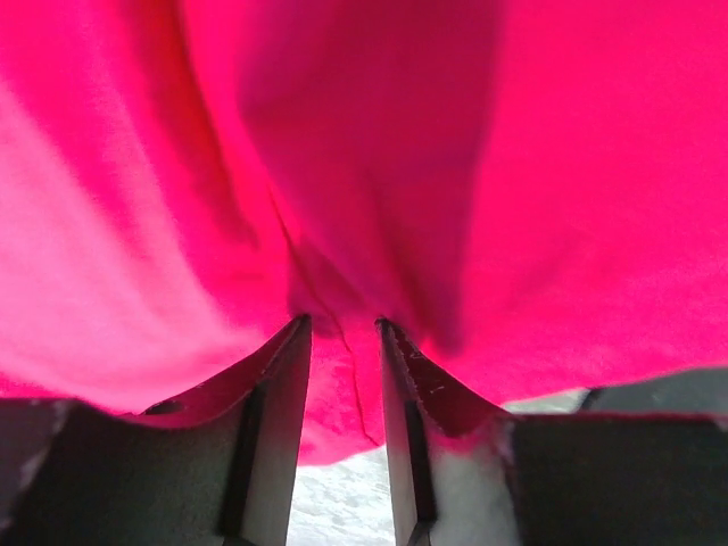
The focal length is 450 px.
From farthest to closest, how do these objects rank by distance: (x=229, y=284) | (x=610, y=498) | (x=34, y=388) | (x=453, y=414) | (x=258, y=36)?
1. (x=34, y=388)
2. (x=229, y=284)
3. (x=258, y=36)
4. (x=453, y=414)
5. (x=610, y=498)

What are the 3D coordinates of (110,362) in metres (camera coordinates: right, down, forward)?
(-0.105, 0.036, 0.184)

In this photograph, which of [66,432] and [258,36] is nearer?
[66,432]

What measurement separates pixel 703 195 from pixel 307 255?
0.347 ft

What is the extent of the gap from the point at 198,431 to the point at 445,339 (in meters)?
0.110

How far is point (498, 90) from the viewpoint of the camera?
10.0cm

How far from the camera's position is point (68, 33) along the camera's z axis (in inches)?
3.86

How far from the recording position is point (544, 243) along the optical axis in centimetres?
12.5

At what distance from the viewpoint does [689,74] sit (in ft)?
0.307

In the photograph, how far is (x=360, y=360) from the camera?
164 millimetres

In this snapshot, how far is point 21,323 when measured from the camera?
17.1 centimetres

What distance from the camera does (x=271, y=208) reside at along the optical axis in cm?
12.5

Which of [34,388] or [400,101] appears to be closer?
[400,101]

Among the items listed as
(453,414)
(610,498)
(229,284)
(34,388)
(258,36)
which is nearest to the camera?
(610,498)

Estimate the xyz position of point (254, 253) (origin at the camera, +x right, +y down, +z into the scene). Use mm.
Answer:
(-33, -7, 136)

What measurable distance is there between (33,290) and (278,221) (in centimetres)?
10.3

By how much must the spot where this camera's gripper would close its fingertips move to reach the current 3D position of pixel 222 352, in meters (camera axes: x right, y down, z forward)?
(-0.047, 0.011, 0.019)

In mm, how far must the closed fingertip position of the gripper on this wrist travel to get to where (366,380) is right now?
33

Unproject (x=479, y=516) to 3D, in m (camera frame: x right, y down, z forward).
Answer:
(0.009, 0.019, 0.035)

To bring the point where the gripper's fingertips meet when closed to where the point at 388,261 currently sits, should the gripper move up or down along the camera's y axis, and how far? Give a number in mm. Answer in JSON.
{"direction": "up", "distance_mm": 22}

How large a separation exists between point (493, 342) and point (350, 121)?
0.285 feet

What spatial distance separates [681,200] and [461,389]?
8.0 cm

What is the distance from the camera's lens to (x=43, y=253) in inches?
5.84

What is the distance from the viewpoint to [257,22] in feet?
0.304

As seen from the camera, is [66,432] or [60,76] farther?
[60,76]

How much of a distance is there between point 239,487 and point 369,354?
0.099 m

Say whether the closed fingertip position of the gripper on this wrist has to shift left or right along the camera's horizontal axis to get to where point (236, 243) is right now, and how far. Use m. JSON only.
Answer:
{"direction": "left", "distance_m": 0.032}
